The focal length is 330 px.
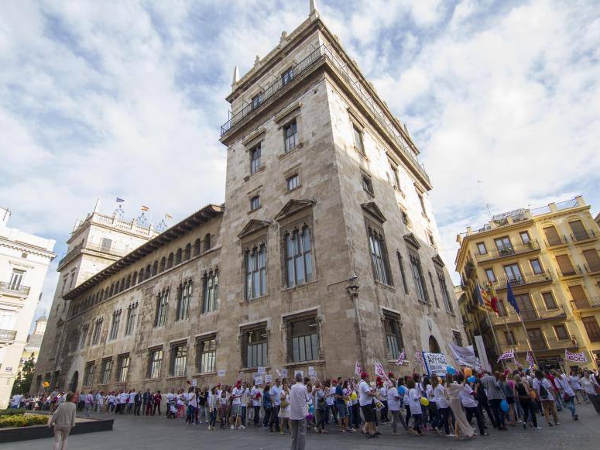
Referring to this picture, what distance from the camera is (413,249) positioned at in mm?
23542

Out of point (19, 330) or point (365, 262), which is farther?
point (19, 330)

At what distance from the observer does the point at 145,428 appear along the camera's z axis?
1454 cm

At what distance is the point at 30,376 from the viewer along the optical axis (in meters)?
51.3

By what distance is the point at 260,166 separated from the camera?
2289 cm

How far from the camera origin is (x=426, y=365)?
16375 mm

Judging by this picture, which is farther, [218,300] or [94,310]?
[94,310]

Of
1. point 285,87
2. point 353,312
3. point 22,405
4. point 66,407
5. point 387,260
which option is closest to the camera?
point 66,407

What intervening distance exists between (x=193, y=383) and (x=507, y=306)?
106 ft

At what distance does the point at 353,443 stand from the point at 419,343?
1020 cm

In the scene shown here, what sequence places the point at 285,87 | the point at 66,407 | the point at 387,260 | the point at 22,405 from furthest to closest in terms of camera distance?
the point at 22,405 > the point at 285,87 > the point at 387,260 > the point at 66,407

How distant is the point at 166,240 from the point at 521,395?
2595 cm

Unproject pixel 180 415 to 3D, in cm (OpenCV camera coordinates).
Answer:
(-695, 1110, 1960)

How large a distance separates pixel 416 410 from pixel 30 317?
38.7 metres

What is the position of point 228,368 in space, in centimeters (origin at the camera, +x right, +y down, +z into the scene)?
(-387, 778, 1825)

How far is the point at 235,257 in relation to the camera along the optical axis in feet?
69.4

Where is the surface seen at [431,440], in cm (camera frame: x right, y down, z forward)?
(362, 591, 916)

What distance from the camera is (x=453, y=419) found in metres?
10.5

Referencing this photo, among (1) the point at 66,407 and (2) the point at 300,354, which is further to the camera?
(2) the point at 300,354

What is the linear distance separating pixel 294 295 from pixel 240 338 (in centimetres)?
433

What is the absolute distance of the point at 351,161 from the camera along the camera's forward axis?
1958 cm

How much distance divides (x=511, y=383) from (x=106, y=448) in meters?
12.6

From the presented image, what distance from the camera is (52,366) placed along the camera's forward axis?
38.2 meters
